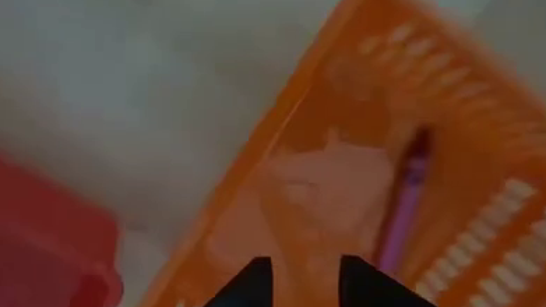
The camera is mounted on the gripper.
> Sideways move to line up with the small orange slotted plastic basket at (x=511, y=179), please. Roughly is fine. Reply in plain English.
I need to move sideways to line up with the small orange slotted plastic basket at (x=511, y=179), and the move is 89 mm to the right.
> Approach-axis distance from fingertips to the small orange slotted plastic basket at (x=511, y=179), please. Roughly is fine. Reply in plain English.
Moving straight along its axis, the tool tip reaches the level of the small orange slotted plastic basket at (x=511, y=179) after 77 mm.
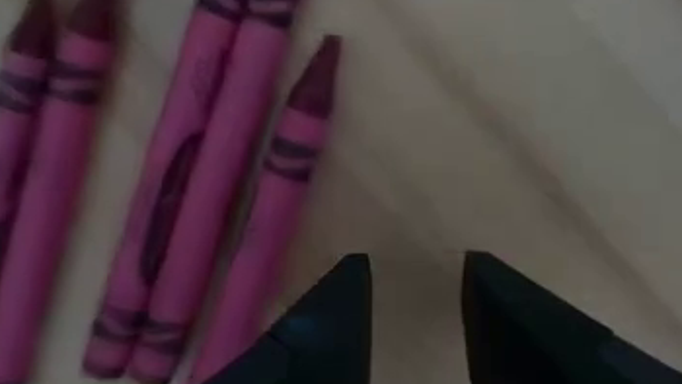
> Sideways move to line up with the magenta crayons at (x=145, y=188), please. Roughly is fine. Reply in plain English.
I need to move sideways to line up with the magenta crayons at (x=145, y=188), and the move is 47 mm to the left.
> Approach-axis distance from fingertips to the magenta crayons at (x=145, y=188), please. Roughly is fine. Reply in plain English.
Moving straight along its axis, the tool tip reaches the level of the magenta crayons at (x=145, y=188) after 6 mm.
